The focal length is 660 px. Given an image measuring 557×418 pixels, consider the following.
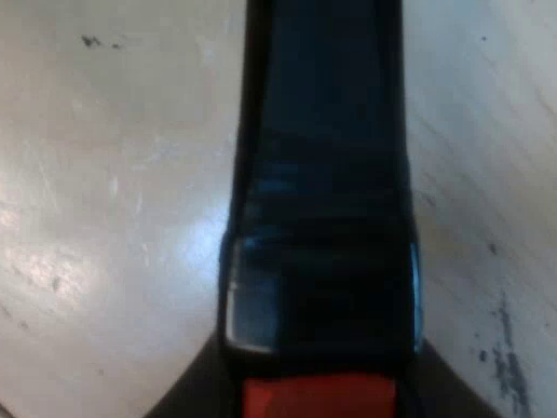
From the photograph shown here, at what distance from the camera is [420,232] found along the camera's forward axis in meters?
0.171

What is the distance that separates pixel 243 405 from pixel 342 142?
36mm

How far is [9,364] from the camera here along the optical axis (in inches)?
6.69

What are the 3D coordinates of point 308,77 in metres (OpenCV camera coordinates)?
(0.004, -0.018, 0.088)

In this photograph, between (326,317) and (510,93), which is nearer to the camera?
(326,317)

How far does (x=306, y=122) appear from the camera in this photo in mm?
88

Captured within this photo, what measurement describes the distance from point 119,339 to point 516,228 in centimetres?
10.6

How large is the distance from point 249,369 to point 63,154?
11.0 centimetres

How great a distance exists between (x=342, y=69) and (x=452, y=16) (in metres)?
0.100

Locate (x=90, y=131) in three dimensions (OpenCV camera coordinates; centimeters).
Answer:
(-4.9, -2.0, 17.5)

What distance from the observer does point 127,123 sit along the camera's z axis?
0.574 feet

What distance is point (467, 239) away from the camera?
6.70 inches

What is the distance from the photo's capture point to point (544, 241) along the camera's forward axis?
170mm

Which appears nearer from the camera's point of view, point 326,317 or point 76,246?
point 326,317

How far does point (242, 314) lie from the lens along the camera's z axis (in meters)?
0.084

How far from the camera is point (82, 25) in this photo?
178mm

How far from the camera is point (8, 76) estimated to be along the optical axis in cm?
17.7

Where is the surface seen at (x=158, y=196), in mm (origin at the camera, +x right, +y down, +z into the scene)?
(-31, -3, 173)

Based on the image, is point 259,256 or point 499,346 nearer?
point 259,256

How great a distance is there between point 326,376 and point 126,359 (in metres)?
0.097
